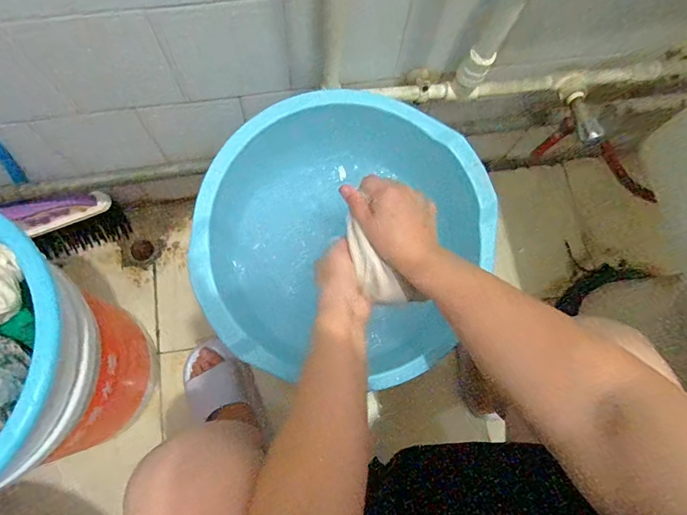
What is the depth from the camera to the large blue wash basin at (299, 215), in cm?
51.4
